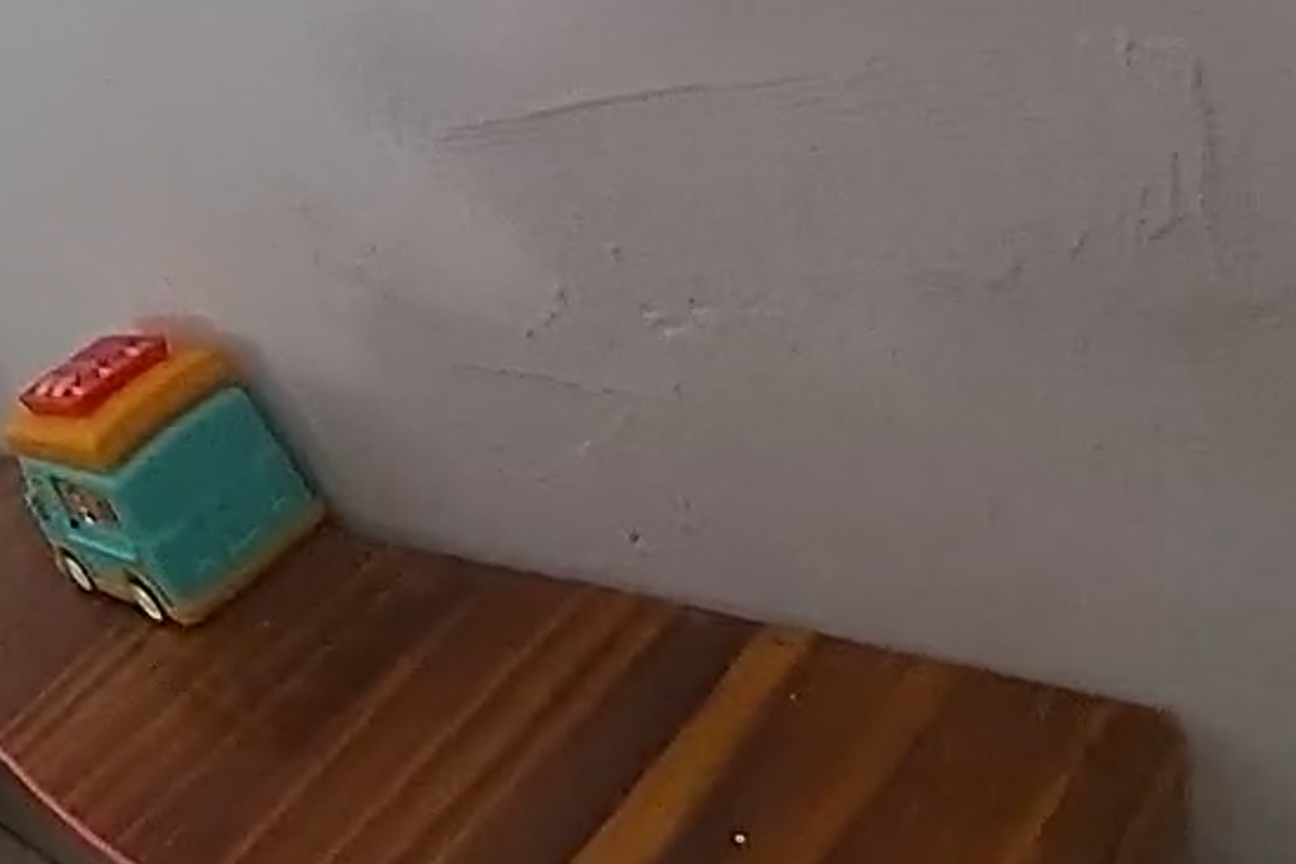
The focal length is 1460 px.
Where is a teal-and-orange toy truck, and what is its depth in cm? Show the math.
Position in the image: (166, 496)
Edge pixels: (77, 349), (230, 597)
Span in pixels = √((230 - 77)² + (597 - 349)²) = 291 px
True span ≈ 7.7 cm
Depth = focal length · true span / span in pixels = 1460 · 7.7 / 291 = 38.6 cm
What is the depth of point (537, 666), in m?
0.306
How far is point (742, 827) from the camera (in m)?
0.246
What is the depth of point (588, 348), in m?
0.269
